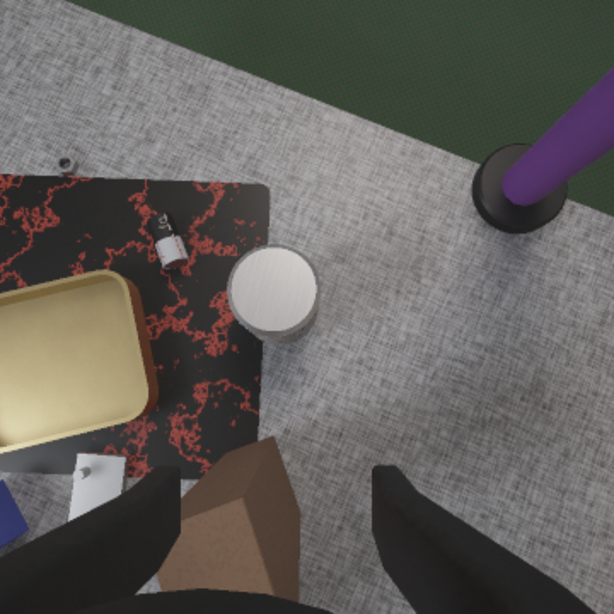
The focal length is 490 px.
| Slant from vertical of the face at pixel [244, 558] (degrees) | 90° |
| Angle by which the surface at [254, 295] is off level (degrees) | 0° |
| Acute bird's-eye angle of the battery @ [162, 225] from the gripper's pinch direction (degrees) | 68° |
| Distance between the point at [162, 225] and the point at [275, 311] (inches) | 6.7 inches |
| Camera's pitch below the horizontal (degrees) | 82° |
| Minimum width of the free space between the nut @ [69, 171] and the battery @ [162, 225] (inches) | 3.9 inches |
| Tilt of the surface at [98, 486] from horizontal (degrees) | 0° |
